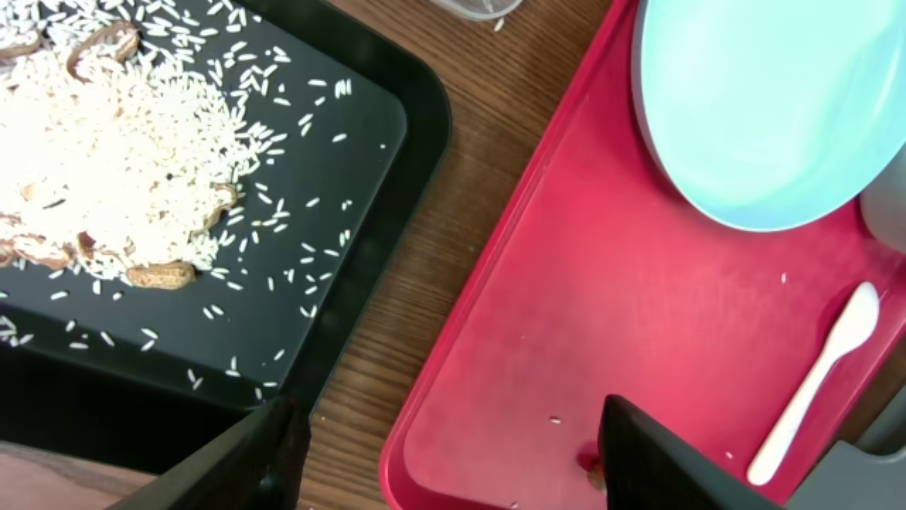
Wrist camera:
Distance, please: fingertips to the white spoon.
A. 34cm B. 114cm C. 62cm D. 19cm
A
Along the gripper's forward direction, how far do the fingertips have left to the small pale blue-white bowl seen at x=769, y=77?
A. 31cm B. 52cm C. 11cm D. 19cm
D
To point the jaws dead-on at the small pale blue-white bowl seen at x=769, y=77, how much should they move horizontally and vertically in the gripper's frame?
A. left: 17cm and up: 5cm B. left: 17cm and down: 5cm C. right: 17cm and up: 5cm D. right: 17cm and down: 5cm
C
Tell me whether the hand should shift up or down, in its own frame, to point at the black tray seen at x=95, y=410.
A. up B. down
B
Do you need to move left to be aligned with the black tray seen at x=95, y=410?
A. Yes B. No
A
